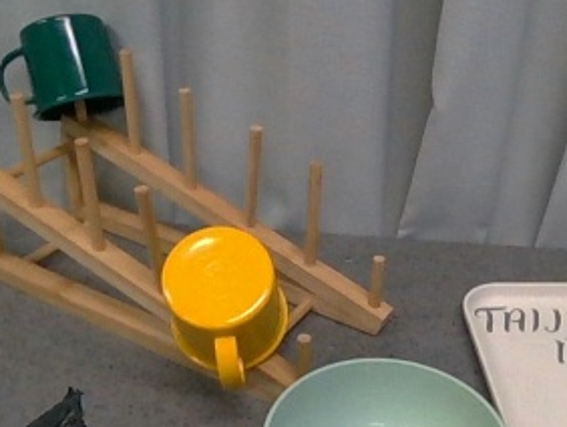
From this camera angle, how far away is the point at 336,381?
0.470m

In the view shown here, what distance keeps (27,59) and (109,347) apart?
244 millimetres

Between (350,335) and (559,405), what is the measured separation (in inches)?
6.24

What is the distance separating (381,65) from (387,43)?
0.058 feet

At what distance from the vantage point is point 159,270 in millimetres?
552

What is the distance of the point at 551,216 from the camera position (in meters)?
0.694

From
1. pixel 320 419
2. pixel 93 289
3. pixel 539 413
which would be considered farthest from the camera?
pixel 93 289

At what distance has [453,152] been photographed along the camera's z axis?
66.8 centimetres

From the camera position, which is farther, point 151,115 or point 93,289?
point 151,115

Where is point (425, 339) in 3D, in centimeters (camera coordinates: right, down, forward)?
(10.6, 9.4, 59.0)

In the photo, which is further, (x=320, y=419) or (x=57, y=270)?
(x=57, y=270)

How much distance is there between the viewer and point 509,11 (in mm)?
613

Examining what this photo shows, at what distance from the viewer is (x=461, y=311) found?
24.56 inches

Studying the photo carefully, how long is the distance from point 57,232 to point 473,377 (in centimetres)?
31.0

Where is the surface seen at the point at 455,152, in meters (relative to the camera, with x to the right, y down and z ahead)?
(0.144, -0.051, 0.669)

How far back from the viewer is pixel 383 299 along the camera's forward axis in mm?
594

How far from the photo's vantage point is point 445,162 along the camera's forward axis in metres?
0.672

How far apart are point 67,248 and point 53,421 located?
50.1 cm

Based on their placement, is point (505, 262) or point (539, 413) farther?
point (505, 262)

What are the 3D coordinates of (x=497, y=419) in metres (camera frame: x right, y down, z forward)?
(0.120, 0.115, 0.434)

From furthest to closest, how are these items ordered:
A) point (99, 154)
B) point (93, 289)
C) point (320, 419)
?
1. point (99, 154)
2. point (93, 289)
3. point (320, 419)

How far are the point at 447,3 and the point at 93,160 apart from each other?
0.328 m

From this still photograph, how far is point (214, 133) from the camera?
693 millimetres
